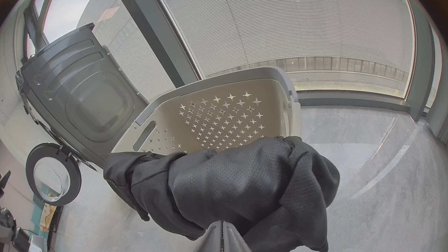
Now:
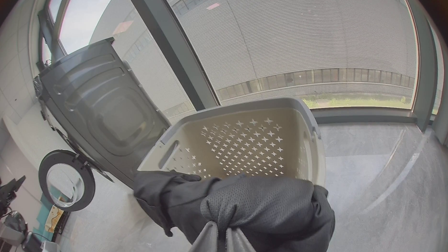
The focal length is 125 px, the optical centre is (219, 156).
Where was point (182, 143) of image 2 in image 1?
[159, 124]
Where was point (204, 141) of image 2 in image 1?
[182, 122]
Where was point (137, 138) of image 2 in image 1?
[116, 122]
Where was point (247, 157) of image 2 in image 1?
[228, 136]
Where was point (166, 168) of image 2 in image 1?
[141, 150]
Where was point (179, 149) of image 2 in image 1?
[156, 130]
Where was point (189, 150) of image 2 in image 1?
[167, 131]
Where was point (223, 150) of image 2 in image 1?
[203, 130]
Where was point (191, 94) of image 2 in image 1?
[173, 75]
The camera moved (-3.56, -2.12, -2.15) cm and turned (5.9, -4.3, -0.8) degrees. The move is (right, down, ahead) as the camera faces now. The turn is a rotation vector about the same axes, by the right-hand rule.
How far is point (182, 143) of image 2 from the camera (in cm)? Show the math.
Match in image 1: (159, 124)
Lens distortion: too large to triangulate
Depth by eye ≈ 41.5 cm
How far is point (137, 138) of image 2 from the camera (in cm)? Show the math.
Match in image 1: (116, 122)
Lens distortion: too large to triangulate
Depth by eye ≈ 51.4 cm
